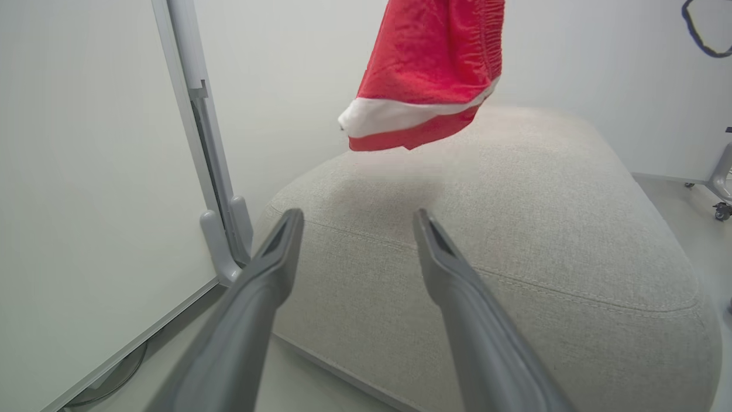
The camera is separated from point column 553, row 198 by 13 in.
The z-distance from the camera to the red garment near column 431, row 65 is 8 in.
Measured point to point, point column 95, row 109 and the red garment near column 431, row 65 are 19 in apart.
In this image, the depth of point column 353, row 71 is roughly 40 in.
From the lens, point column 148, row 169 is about 19 in away.
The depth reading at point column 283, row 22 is 27 in.
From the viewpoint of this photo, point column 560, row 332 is 10 in away.
